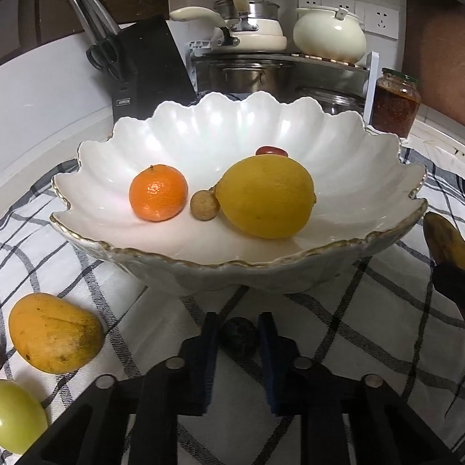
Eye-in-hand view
Q1. Putting the mango and the lemon in a lunchbox without changing their sideways order in the image, on which side does the lemon end up: right or left?
A1. right

Q2. Is it true that the mango is closer to the camera than the tangerine at (158, 192)?
A2. yes

Q3. If you sort the mango and the small dark round fruit at (240, 338) by x ascending, which is at index 0, the small dark round fruit at (240, 338) or the mango?
A3. the mango

Q4. With x growing to the right, is centre_x minus the checked cloth at (374, 316)'s x greater than zero?
A4. no

Q5. To help someone find the lemon, should I tell them to look right of the tangerine at (158, 192) in the image?
A5. yes

